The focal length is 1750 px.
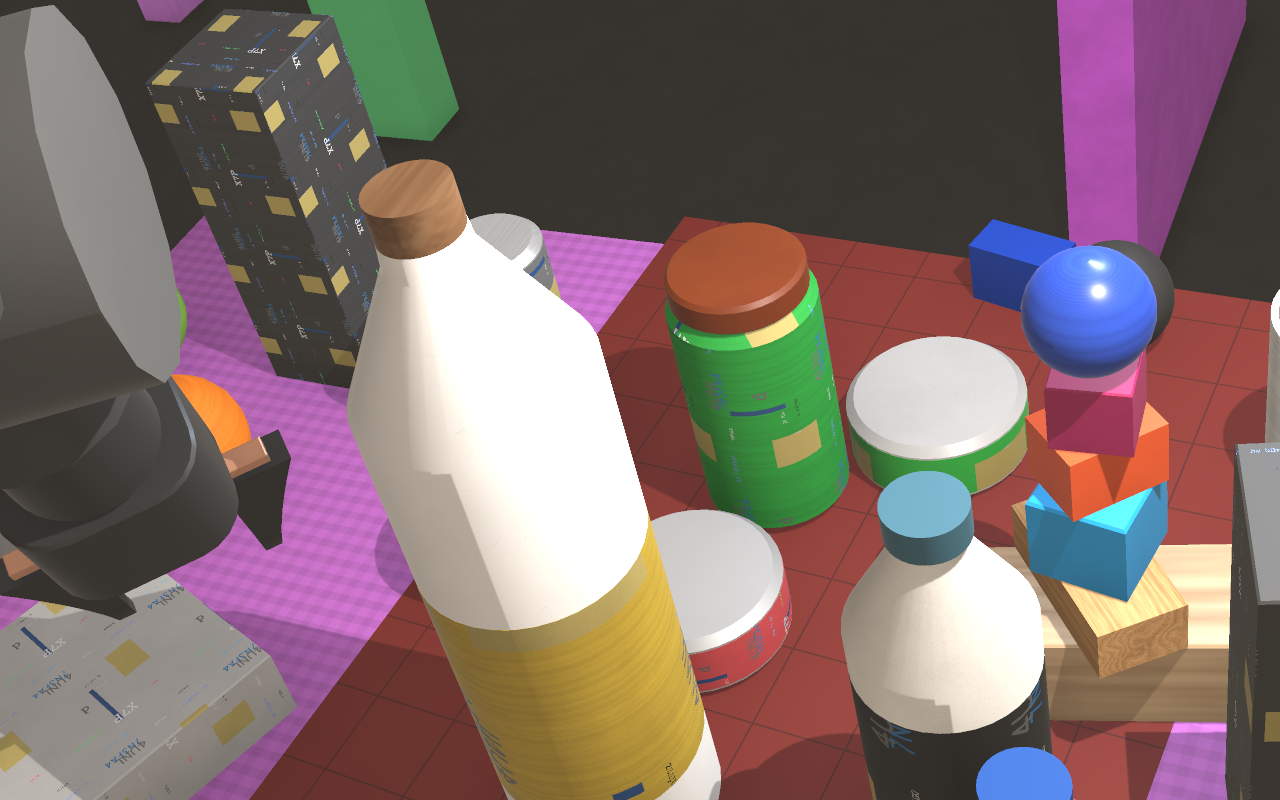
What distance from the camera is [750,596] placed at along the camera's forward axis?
0.755m

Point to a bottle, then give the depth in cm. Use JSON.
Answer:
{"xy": [521, 510], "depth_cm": 56.8}

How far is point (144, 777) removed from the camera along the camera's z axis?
2.481ft

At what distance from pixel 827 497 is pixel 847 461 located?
0.025m

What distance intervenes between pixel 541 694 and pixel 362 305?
37.0 cm

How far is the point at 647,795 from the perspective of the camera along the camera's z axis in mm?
677

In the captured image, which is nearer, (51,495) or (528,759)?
(51,495)

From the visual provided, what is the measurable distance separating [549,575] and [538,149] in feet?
6.863

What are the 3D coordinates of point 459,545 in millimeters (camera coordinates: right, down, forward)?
(-60, 48, 578)

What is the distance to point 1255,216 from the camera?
7.159 feet

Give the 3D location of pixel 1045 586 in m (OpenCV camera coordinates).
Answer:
(0.162, 0.075, 0.702)

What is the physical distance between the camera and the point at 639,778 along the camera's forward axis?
0.669m

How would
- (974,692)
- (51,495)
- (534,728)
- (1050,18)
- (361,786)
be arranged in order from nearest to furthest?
(51,495), (974,692), (534,728), (361,786), (1050,18)

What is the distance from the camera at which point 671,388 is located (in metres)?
0.920

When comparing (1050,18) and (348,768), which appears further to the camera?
(1050,18)

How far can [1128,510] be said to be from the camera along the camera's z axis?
0.645m

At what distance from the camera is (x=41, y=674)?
0.803m

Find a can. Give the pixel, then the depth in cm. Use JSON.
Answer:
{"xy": [939, 412], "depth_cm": 81.5}

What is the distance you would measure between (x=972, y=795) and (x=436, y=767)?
0.844ft
